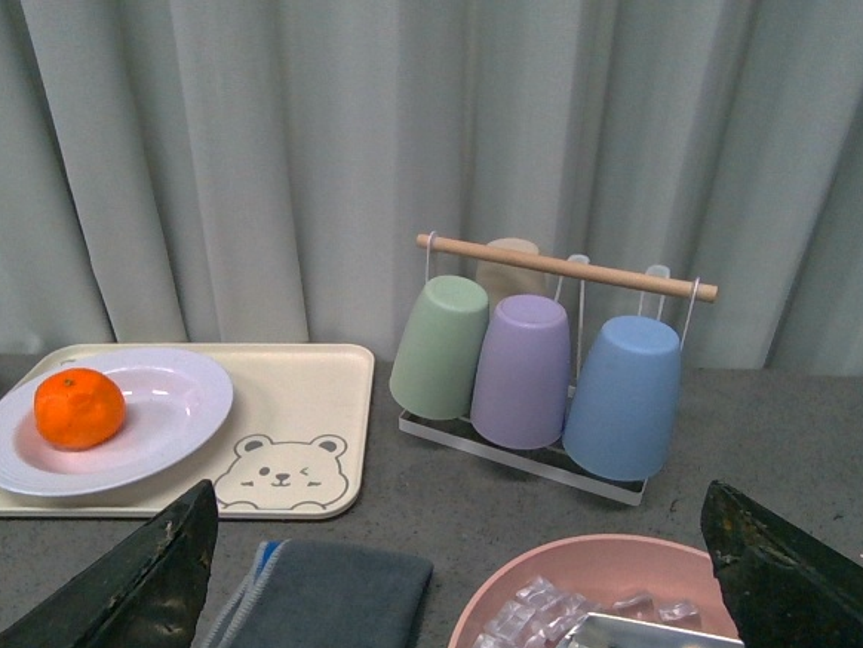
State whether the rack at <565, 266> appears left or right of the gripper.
right
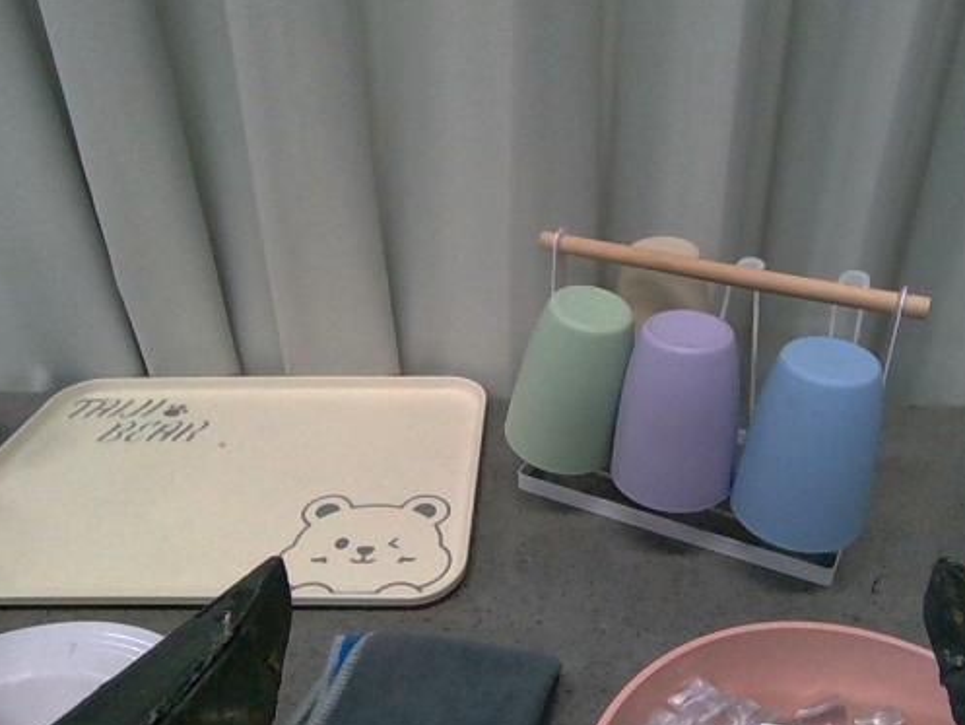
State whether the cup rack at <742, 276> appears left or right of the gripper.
right
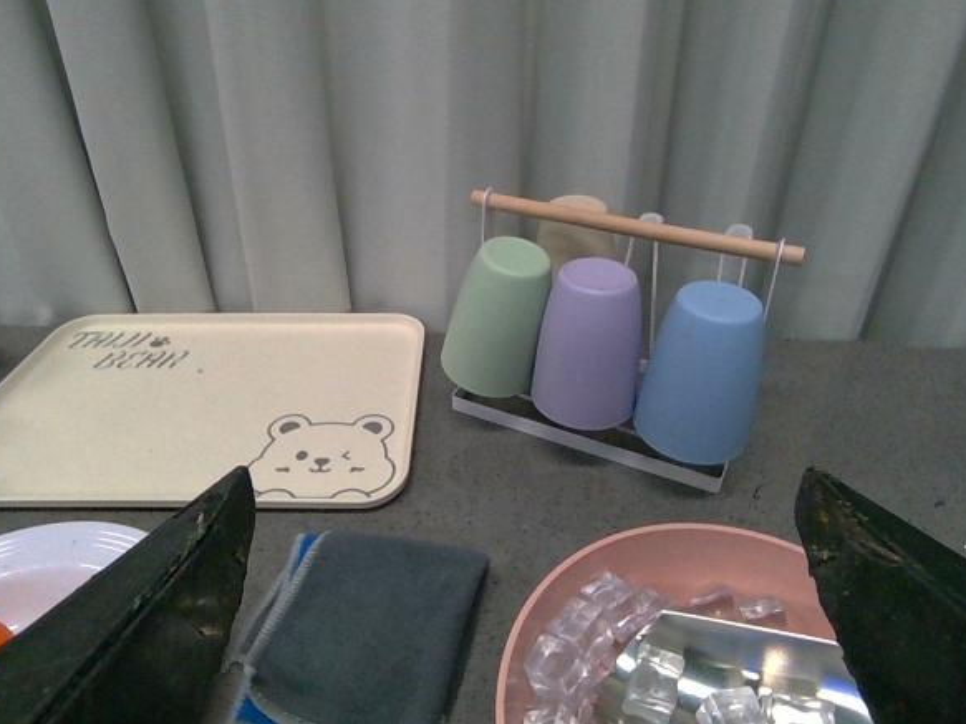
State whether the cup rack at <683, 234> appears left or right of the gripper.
right
